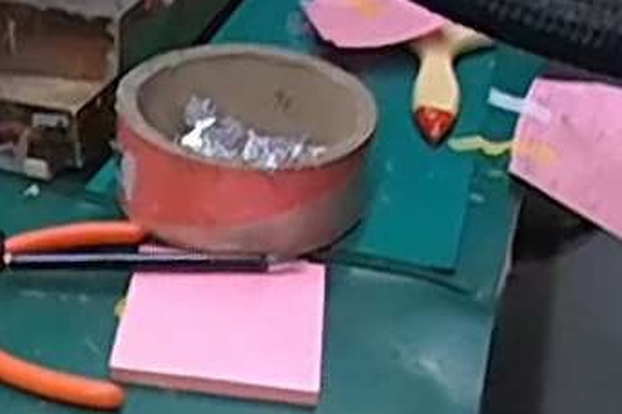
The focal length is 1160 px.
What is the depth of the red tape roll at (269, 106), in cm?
56.7
